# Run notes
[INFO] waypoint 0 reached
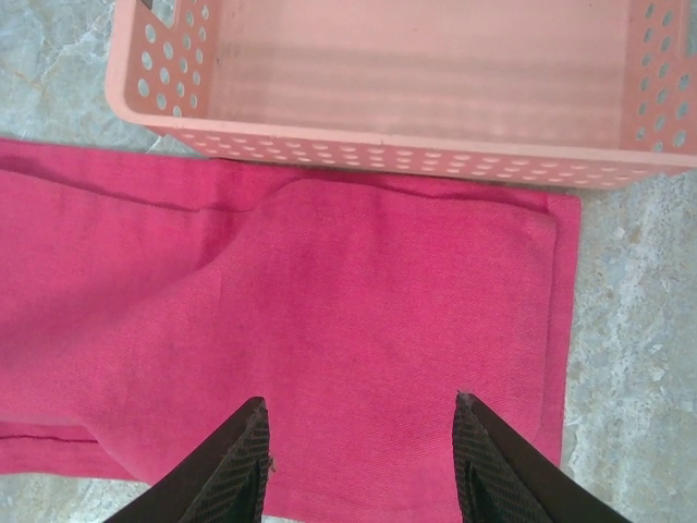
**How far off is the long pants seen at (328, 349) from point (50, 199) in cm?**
21.8

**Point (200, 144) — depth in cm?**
24.6

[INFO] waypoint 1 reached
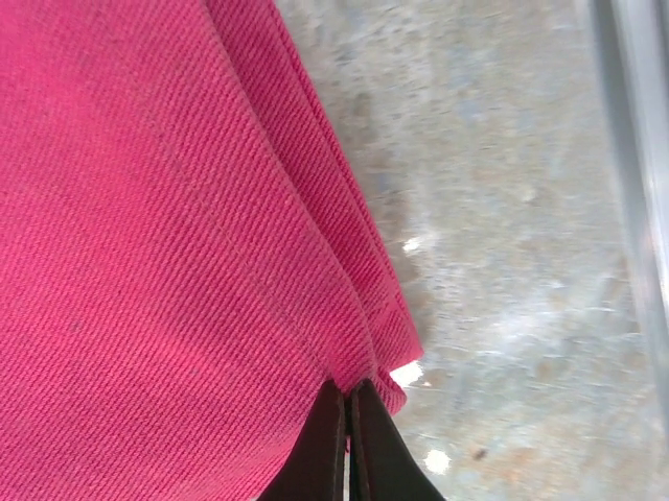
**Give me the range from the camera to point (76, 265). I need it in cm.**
9.5

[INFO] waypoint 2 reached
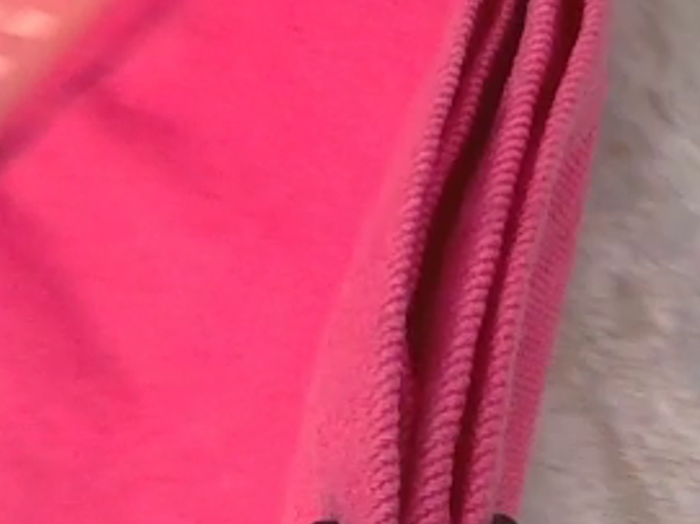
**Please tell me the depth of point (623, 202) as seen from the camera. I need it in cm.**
18.0

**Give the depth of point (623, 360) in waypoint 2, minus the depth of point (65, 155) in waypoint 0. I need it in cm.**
-11.4

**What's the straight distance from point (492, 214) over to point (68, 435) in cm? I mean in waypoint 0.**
31.2

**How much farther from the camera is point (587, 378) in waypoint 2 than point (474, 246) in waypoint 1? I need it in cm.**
7.5

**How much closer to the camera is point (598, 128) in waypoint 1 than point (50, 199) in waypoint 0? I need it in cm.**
19.1

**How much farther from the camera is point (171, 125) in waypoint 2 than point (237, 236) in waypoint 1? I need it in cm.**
12.1

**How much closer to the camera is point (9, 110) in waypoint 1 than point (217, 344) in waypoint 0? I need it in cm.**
16.2

